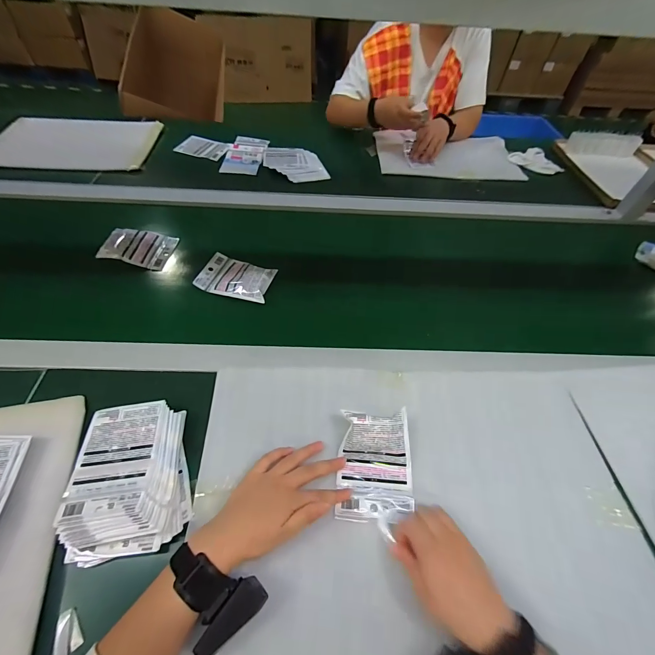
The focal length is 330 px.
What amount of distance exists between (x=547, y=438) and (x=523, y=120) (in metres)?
1.472

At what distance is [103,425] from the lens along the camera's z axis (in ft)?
1.430

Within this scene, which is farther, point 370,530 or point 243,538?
point 370,530

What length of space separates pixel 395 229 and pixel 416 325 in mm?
256

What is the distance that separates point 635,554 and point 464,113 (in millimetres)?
1136

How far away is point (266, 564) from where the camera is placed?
1.180 feet

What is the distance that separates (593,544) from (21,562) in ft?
2.213

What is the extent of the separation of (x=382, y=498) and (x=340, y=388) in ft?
0.517

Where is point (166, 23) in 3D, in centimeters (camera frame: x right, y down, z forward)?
(-58.4, -110.7, 119.1)

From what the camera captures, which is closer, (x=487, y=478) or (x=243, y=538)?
(x=243, y=538)

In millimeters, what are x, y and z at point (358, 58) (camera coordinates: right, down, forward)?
(91, -787, 958)

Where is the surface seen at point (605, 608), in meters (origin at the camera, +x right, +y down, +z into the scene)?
(0.311, 0.314, 0.366)

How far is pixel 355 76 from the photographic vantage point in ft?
3.148

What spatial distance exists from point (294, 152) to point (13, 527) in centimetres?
92.7

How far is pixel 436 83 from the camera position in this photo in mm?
1017

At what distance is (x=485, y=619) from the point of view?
297 millimetres

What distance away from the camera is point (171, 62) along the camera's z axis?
127.8 centimetres

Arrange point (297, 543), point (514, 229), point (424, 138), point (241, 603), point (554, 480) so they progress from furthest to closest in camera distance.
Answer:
point (424, 138)
point (514, 229)
point (554, 480)
point (297, 543)
point (241, 603)

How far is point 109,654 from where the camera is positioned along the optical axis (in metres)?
0.294

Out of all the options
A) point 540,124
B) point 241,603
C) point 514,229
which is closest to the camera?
point 241,603

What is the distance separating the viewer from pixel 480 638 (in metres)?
0.292

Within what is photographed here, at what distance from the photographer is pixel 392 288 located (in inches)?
34.35

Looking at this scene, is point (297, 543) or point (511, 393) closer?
point (297, 543)
